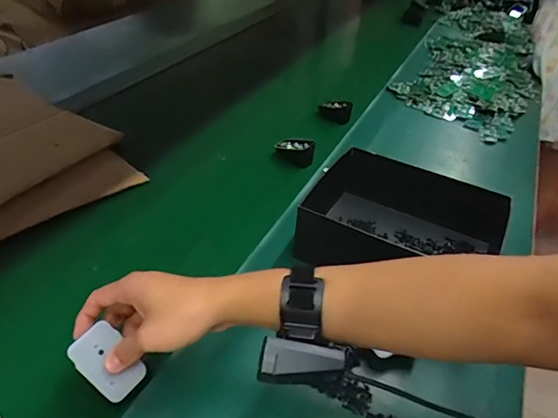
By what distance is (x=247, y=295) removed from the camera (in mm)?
385

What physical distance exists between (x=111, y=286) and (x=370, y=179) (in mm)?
416

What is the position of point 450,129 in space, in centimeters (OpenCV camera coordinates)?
(36.4, -16.9, 96.5)

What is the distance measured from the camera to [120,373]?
419 mm

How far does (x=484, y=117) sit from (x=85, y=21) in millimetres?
1866

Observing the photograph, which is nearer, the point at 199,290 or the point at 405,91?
the point at 199,290

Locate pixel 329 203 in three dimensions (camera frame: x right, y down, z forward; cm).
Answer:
(8.4, -1.0, 76.1)

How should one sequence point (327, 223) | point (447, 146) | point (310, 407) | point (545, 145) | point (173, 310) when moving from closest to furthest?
point (173, 310) → point (310, 407) → point (327, 223) → point (447, 146) → point (545, 145)

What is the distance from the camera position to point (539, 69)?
1.268 m

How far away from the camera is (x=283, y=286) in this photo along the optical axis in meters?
0.381

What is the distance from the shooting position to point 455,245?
2.100ft

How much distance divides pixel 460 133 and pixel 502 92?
0.255 metres

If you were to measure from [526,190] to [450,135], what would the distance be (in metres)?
0.180

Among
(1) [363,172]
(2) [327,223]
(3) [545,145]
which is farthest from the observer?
(3) [545,145]

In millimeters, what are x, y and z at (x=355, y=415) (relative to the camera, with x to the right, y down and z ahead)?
(74, 199, 440)

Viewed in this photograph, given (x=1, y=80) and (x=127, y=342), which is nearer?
(x=127, y=342)

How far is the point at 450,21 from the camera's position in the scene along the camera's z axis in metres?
1.782

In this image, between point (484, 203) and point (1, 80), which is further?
point (1, 80)

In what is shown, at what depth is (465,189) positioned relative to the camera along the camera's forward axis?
0.618 metres

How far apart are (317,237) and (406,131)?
1.450ft

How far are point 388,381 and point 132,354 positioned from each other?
10.30 inches

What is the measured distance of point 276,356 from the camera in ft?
1.194

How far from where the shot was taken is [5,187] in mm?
708
